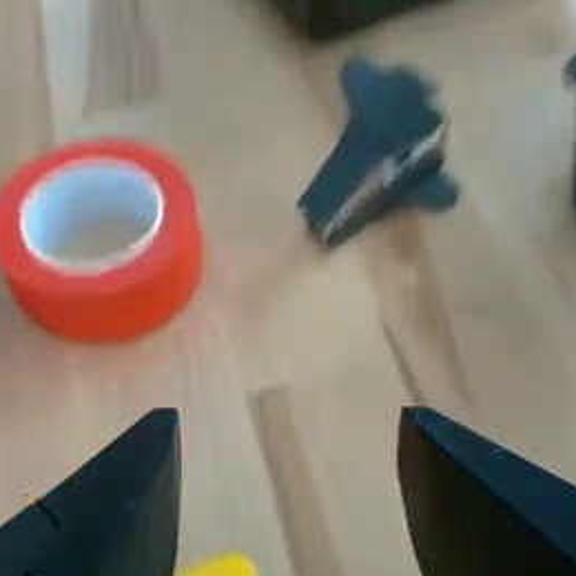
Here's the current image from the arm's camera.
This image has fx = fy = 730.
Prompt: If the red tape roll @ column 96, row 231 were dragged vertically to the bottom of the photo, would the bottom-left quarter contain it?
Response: Yes.

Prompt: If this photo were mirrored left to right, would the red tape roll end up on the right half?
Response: Yes.

